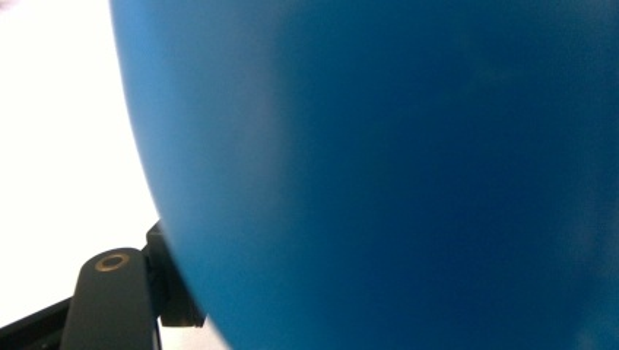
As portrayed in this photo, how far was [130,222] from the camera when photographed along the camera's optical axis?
0.593ft

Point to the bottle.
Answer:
(409, 168)

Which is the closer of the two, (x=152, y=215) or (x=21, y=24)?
(x=152, y=215)

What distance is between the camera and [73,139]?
0.211 m

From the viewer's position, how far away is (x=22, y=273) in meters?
0.166

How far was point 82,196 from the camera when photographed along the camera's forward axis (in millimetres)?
190

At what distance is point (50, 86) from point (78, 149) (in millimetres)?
71

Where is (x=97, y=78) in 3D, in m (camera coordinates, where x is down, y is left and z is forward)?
(-0.074, 0.162, 0.241)

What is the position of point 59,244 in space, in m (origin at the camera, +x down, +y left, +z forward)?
(0.039, 0.139, 0.174)

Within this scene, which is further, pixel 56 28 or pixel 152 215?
pixel 56 28

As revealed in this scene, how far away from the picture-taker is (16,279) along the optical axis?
164mm

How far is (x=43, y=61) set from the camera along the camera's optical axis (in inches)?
9.84

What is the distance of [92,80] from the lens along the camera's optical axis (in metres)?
0.240

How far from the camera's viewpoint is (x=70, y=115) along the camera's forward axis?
222 millimetres

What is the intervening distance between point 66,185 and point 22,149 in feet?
0.155

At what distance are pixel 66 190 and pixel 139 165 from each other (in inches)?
1.72

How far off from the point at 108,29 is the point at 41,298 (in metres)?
0.222
